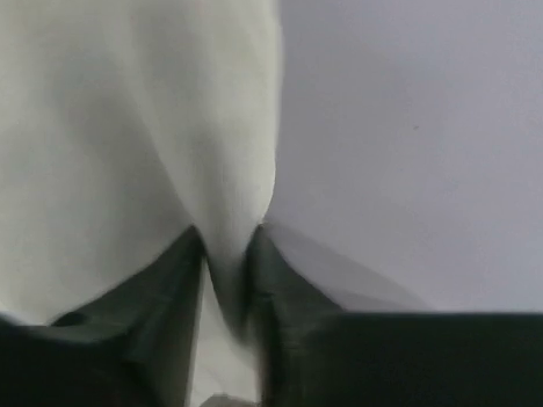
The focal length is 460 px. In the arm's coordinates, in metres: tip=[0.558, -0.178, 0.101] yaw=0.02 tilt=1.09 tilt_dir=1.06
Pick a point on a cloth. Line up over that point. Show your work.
Cloth: at (71, 63)
Where the gripper would land: (130, 222)
Offset right in the image ≈ -0.029 m
Offset up in the image ≈ 0.062 m
Image right, in the arm's axes = (cos(yaw), sin(yaw)) = (cos(0.02), sin(0.02)) = (1.000, 0.020)
Image up, in the arm's axes = (-sin(yaw), cos(yaw)) = (-0.020, 1.000)
Move = offset right × image right + offset up × image up = -0.029 × (1.000, 0.020) + 0.062 × (-0.020, 1.000) = (-0.030, 0.061) m
New position = tip + move = (0.558, -0.178) + (-0.030, 0.061) = (0.528, -0.117) m
Length of the move = √((-0.030)² + 0.061²) = 0.068 m
Lined up before moving (within 0.02 m)? 0.068 ≥ 0.02, so no
